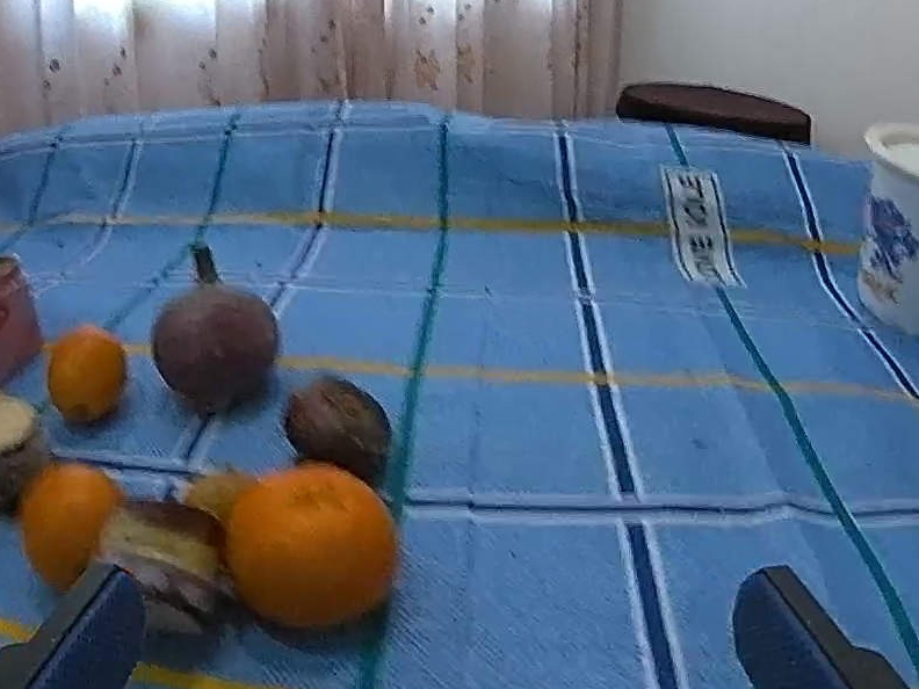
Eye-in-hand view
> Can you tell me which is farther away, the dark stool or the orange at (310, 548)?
dark stool
